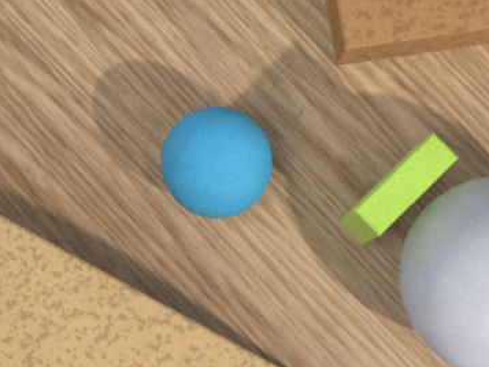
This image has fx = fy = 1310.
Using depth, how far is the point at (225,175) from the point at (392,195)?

5.6 cm

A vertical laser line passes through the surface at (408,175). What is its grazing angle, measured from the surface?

90°

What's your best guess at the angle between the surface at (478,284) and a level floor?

23°

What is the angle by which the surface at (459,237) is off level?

39°

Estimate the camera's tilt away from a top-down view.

6°

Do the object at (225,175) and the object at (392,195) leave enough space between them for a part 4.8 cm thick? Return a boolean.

false

